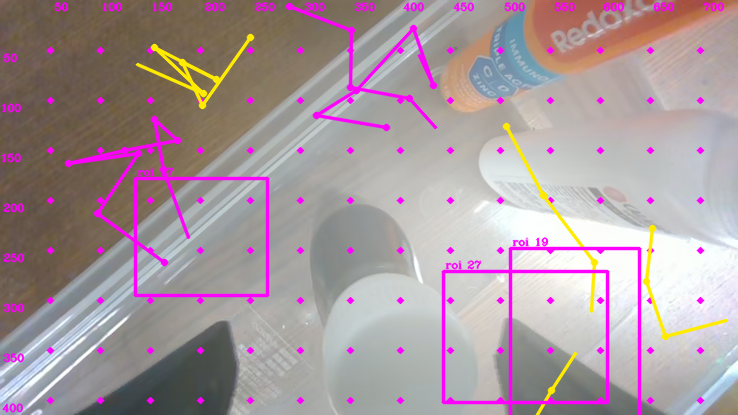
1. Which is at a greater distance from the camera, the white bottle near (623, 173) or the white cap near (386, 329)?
white bottle
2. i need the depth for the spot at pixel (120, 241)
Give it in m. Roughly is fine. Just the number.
0.17
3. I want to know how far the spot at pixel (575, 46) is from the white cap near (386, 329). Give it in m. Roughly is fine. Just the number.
0.09
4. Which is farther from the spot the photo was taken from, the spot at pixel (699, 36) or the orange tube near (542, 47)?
spot at pixel (699, 36)
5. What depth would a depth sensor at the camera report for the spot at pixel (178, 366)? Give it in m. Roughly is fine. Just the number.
0.07
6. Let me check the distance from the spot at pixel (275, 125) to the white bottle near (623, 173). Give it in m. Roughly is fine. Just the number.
0.14
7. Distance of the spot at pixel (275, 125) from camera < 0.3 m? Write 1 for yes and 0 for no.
1
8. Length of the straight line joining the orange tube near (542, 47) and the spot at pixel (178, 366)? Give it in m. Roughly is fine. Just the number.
0.12
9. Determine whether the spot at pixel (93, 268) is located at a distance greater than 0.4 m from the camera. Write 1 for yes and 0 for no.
0
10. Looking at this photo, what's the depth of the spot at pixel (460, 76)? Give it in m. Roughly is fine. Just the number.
0.16
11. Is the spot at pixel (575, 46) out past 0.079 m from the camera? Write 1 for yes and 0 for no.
1
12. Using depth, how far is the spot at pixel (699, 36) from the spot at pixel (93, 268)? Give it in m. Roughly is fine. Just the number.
0.33
